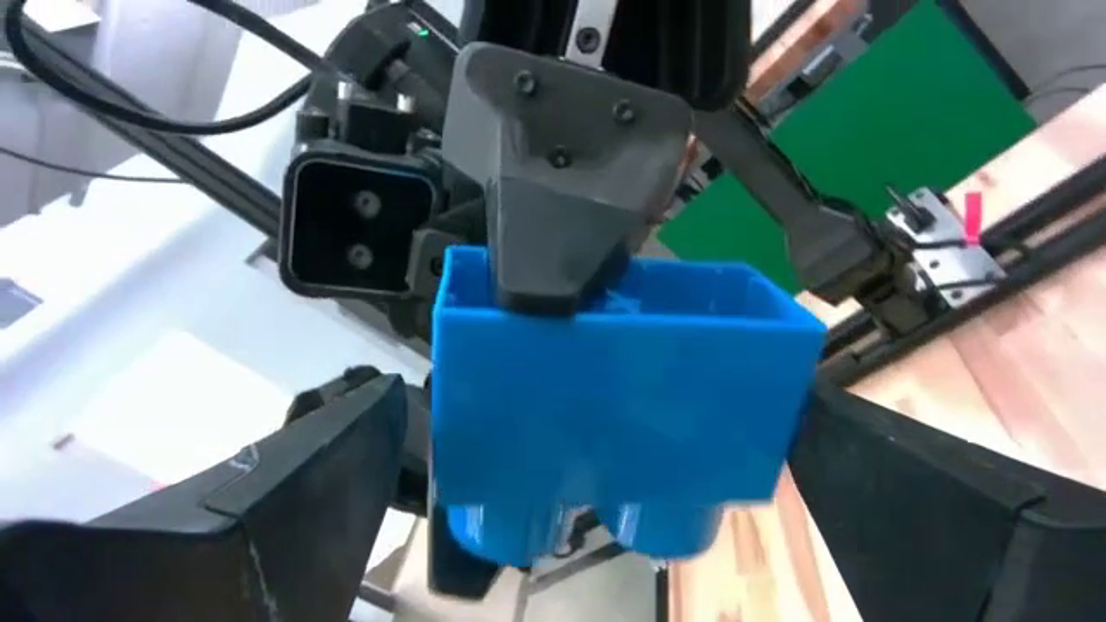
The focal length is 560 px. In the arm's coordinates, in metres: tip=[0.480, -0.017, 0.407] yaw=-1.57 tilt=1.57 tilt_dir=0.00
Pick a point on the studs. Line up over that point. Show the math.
Studs: at (510, 533)
Going straight down, the gripper lands at: (605, 401)
Gap right in the picture ≈ -0.026 m
Gap up in the picture ≈ -0.015 m
Picture right, in the arm's axes = (cos(yaw), sin(yaw)) = (cos(-1.57), sin(-1.57)) = (0.001, -1.000)
Picture up, in the arm's axes = (-sin(yaw), cos(yaw)) = (1.000, 0.001)
Move = gap right · picture right + gap up · picture up = -0.026 · (0.001, -1.000) + (-0.015) · (1.000, 0.001) = (-0.015, 0.026) m
Target = tip + move = (0.480, -0.017) + (-0.015, 0.026) = (0.465, 0.009) m
Length of the move = √((-0.015)² + 0.026²) = 0.030 m
Lined up before the move (within 0.02 m)? 0.030 ≥ 0.02, so no
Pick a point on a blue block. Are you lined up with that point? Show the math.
Blue block: at (624, 406)
Going straight down, the gripper lands at: (605, 401)
Gap right in the picture ≈ 0.007 m
Gap up in the picture ≈ -0.016 m
Picture right, in the arm's axes = (cos(yaw), sin(yaw)) = (cos(-1.57), sin(-1.57)) = (0.001, -1.000)
Picture up, in the arm's axes = (-sin(yaw), cos(yaw)) = (1.000, 0.001)
Move = gap right · picture right + gap up · picture up = 0.007 · (0.001, -1.000) + (-0.016) · (1.000, 0.001) = (-0.016, -0.007) m
Target = tip + move = (0.480, -0.017) + (-0.016, -0.007) = (0.464, -0.024) m
Length of the move = √((-0.016)² + (-0.007)²) = 0.017 m
Lined up (within 0.02 m)? 0.017 < 0.02, so yes
